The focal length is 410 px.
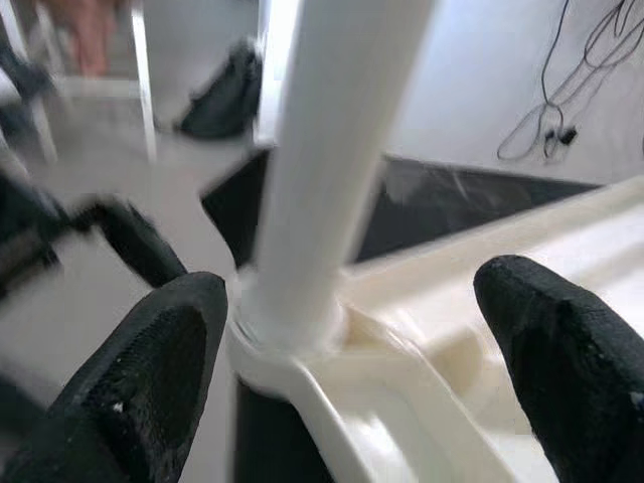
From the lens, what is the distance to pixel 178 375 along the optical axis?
2.91 inches

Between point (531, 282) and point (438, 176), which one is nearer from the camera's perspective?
point (531, 282)

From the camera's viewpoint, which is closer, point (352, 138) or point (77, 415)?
point (77, 415)

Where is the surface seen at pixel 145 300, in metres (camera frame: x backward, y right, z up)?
(-0.078, -0.034, -0.013)

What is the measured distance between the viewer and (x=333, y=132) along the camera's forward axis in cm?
13.7

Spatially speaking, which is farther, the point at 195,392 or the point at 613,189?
the point at 613,189

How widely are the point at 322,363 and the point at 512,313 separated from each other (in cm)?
11.6

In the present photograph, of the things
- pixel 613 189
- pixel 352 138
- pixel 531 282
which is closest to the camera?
pixel 531 282

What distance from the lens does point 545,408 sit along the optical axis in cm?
7.3

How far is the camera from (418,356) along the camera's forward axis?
0.187 metres

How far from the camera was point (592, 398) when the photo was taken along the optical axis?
6.3cm

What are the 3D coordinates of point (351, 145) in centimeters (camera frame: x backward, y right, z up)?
(-14.0, 1.0, 3.1)

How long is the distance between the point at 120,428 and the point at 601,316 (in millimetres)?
80

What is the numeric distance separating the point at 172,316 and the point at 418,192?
1.116 feet

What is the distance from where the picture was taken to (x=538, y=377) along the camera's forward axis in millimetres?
75

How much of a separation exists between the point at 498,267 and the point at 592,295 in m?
0.022

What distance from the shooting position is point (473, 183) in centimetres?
42.1

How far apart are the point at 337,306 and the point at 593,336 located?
0.440ft

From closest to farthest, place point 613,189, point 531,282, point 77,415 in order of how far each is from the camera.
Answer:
point 77,415
point 531,282
point 613,189

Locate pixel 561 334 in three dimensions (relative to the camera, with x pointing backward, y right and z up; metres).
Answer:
(-0.070, 0.042, -0.018)

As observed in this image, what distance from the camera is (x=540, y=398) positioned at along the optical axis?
0.244 ft

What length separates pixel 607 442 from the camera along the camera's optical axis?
6.2 cm
